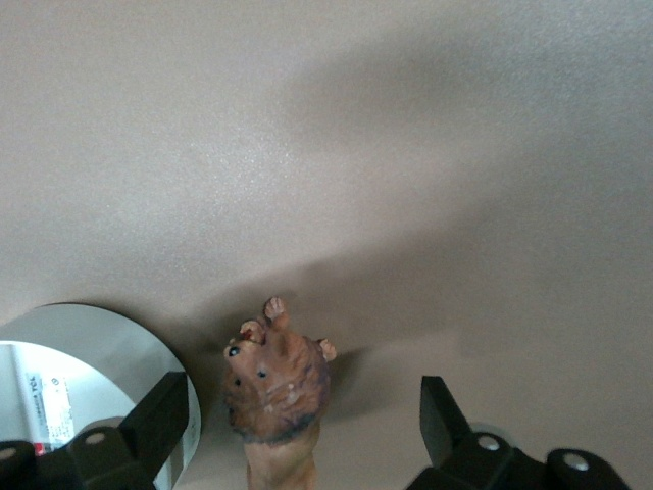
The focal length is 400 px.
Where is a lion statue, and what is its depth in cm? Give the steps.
Position in the image: (279, 383)
Edges: (221, 391), (328, 396)
Size in the image = √((328 - 221)² + (396 - 391)²) = 107 px
Physical size ≈ 3.3 cm
Depth = focal length · physical size / size in the image = 400 · 3.3 / 107 = 12.3 cm
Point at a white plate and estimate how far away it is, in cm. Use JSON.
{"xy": [98, 347], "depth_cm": 16.7}
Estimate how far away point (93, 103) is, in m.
0.16
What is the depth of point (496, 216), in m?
0.16
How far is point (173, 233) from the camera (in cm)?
17.7
